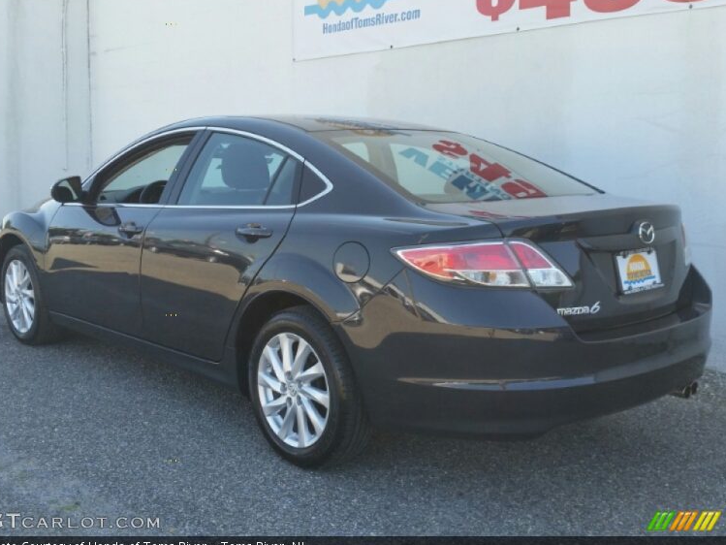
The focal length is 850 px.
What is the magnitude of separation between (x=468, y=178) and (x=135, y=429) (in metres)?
2.01

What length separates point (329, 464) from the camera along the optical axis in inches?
140

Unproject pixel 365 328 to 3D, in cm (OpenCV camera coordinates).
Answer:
(1, 21, 325)

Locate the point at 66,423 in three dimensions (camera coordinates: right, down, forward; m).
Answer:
(-1.47, 0.75, 4.22)

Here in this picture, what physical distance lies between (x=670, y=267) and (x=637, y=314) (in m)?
0.35

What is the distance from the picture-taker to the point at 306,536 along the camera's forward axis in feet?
10.2

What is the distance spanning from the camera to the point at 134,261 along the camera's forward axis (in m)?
4.43

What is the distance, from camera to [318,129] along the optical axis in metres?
4.03

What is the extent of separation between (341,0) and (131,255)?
13.2ft

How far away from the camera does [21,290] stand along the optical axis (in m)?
5.62

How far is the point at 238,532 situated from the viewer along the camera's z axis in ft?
10.2

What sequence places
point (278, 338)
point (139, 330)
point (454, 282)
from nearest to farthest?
1. point (454, 282)
2. point (278, 338)
3. point (139, 330)

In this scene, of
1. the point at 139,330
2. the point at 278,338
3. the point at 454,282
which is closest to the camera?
the point at 454,282

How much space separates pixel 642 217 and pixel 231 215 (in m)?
1.82

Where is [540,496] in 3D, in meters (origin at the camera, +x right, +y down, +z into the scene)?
(0.72, 0.91, 3.45)

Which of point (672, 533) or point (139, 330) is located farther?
point (139, 330)

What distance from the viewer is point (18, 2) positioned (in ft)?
35.2

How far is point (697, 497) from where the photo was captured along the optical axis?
137 inches

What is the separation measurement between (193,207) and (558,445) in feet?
6.93

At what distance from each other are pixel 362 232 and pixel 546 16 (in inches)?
134

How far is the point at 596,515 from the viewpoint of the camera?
3.29 metres

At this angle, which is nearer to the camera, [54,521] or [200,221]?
[54,521]

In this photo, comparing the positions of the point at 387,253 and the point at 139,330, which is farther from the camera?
the point at 139,330
